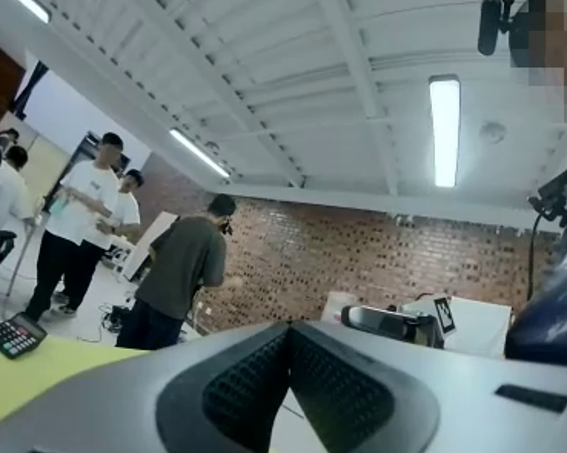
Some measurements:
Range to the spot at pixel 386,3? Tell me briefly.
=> Measured from the camera, the spot at pixel 386,3 is 0.992 m away.
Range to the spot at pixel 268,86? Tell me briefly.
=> Measured from the camera, the spot at pixel 268,86 is 2.056 m away.
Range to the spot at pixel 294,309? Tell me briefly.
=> Measured from the camera, the spot at pixel 294,309 is 2.784 m away.
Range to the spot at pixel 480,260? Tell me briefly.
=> Measured from the camera, the spot at pixel 480,260 is 1.939 m away.
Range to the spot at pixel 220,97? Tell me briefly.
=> Measured from the camera, the spot at pixel 220,97 is 2.153 m away.
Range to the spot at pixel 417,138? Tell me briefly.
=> Measured from the camera, the spot at pixel 417,138 is 1.992 m away.
